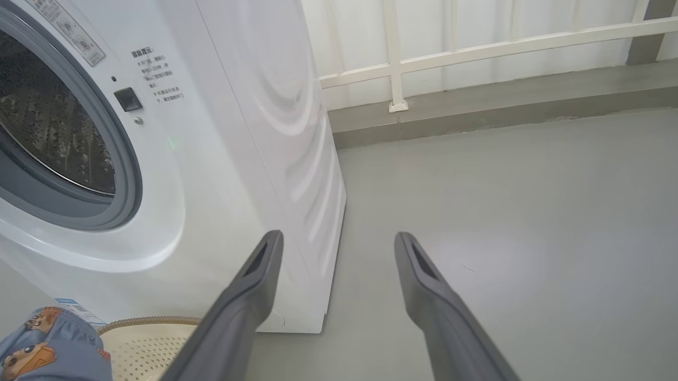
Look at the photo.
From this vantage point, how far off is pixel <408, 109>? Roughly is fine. 1028 mm from the camera.
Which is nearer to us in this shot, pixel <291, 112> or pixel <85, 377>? Pretty sure it's pixel <85, 377>.
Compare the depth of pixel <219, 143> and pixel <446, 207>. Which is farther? Pixel <446, 207> sits farther back.
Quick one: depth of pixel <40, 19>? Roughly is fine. It's 228 mm away.
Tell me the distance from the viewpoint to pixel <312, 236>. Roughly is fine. Approximately 470 mm.
